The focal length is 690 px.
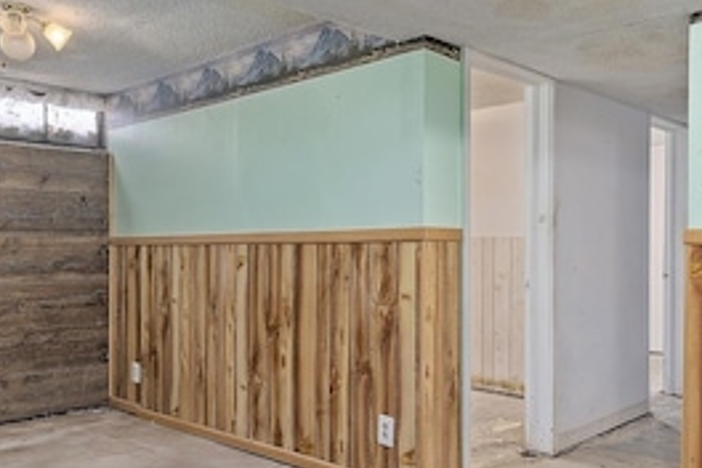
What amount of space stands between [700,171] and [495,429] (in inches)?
90.3

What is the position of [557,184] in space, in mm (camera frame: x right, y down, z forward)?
(1158, -267, 3892)

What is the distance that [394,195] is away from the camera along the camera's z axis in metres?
3.20

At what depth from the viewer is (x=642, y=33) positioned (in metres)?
3.06

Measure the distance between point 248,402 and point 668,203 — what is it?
3683 mm

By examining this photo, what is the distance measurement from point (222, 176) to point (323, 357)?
4.41ft

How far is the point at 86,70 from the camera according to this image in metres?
4.41

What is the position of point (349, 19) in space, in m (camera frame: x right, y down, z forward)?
(-0.01, -0.90, 2.97)

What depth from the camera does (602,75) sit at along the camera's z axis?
383cm

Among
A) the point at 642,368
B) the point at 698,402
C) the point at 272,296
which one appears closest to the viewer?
the point at 698,402

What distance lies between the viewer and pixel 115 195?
16.3ft

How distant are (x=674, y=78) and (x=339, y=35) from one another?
1.88 m

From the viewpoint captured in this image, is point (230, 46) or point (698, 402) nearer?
point (698, 402)

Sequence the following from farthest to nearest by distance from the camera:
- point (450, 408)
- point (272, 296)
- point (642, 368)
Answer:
point (642, 368) → point (272, 296) → point (450, 408)

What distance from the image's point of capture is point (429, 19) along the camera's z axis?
2.93m

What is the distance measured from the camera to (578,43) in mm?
3258

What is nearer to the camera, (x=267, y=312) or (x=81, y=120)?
(x=267, y=312)

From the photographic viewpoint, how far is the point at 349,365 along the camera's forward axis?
329cm

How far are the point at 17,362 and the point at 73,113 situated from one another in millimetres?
1781

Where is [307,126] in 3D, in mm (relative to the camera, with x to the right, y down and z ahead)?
(-231, -554, 3618)

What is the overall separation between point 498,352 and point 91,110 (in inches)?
145

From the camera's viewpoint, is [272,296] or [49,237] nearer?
[272,296]

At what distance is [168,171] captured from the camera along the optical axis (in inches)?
177
